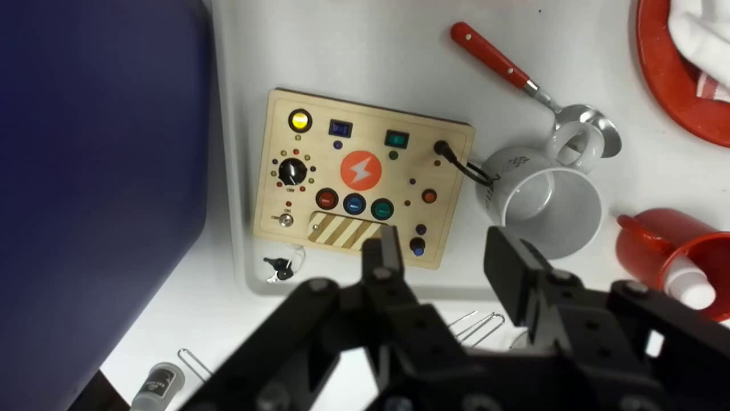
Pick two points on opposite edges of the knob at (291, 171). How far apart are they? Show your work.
Actual size ≈ 2.7 cm
Endpoints: (278, 171), (307, 171)
Size in pixels = 307 - 278 = 29 px
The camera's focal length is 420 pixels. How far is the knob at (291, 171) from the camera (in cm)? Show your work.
Distance from the camera = focal length × actual size / size in pixels = 420 × 2.7 / 29 = 39.1 cm
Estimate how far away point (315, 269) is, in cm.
46.5
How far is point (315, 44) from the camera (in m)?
0.39
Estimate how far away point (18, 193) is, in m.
0.18
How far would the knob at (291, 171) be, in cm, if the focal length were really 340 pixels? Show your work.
Distance from the camera = focal length × actual size / size in pixels = 340 × 2.7 / 29 = 31.7 cm
